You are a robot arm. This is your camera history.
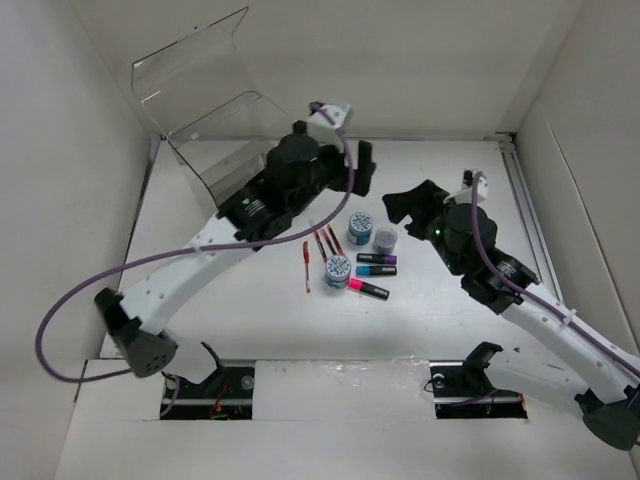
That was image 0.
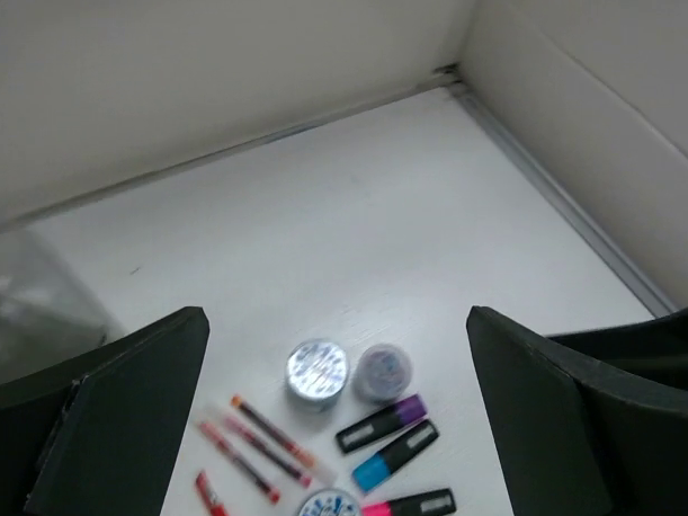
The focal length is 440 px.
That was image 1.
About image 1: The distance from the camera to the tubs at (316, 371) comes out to 0.45 meters.
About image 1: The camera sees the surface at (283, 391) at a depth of 0.50 meters.
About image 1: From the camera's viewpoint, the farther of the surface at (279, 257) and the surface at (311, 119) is the surface at (311, 119).
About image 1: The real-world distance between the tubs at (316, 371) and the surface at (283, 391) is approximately 0.08 meters.
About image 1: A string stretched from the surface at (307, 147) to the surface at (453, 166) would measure 0.23 meters.
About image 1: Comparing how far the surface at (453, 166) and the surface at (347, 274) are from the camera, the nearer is the surface at (347, 274).
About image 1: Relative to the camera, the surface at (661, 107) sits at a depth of 0.56 meters.
